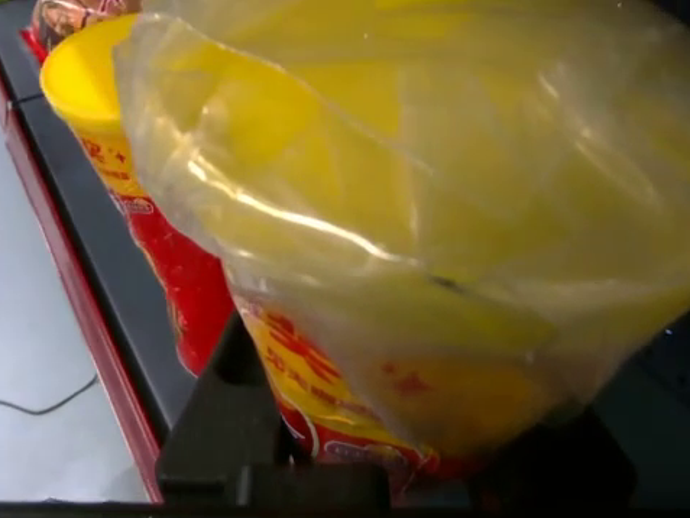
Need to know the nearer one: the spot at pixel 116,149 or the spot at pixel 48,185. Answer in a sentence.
Between the spot at pixel 48,185 and the spot at pixel 116,149, the nearer to the camera turns out to be the spot at pixel 116,149.
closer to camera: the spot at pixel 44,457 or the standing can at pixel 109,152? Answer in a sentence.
Between the spot at pixel 44,457 and the standing can at pixel 109,152, the lens is nearest to the standing can at pixel 109,152.
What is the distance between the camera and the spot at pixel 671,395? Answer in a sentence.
Along the camera's viewing axis, the spot at pixel 671,395 is 32.6 cm out.
